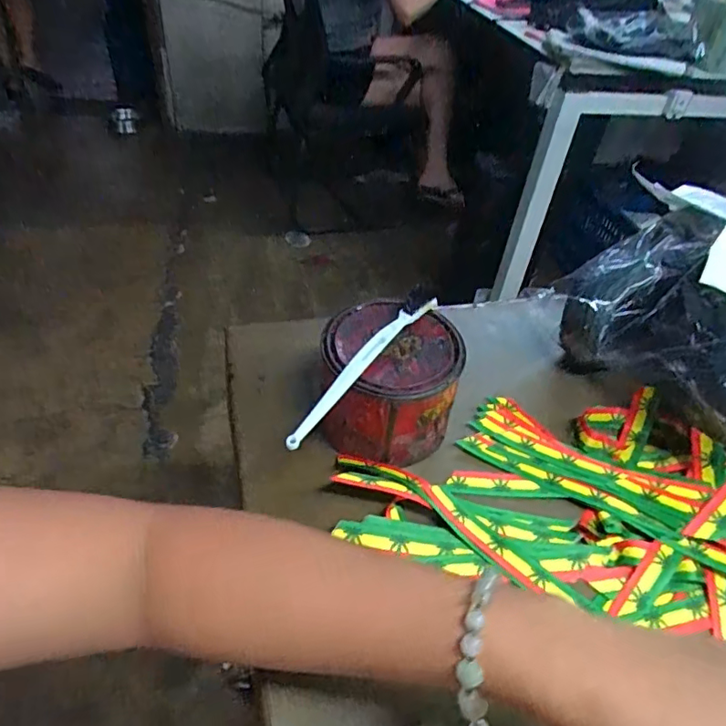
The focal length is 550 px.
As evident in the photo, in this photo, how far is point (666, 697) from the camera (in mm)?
195

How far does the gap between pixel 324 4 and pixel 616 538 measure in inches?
88.14

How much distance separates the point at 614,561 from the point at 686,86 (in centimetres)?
118.3

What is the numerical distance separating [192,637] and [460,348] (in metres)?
0.25

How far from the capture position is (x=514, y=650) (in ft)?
0.71

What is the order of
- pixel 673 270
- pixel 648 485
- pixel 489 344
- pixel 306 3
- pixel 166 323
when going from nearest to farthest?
pixel 648 485, pixel 673 270, pixel 489 344, pixel 166 323, pixel 306 3

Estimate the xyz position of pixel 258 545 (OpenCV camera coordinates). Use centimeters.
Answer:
(-5.1, 8.9, 26.9)

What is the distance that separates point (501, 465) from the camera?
1.429 feet

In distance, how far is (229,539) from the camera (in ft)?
0.89

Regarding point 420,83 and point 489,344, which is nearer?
point 489,344

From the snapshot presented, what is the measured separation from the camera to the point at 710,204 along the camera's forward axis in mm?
524

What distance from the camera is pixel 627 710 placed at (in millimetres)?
197

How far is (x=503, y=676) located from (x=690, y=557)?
0.775 ft

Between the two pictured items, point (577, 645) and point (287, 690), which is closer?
point (577, 645)

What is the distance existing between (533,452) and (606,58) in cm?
101.3

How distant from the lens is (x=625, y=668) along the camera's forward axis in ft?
0.67

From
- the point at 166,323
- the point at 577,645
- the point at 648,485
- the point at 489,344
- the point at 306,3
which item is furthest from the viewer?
the point at 306,3

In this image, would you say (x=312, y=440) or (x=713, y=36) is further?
(x=713, y=36)

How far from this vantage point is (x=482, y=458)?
440 mm

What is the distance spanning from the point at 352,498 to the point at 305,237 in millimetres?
1961

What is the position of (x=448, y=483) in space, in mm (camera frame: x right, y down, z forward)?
(65, 93, 422)

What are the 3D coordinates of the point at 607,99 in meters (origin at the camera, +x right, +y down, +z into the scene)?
(0.514, -0.552, 1.157)

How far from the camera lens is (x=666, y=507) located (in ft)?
1.31
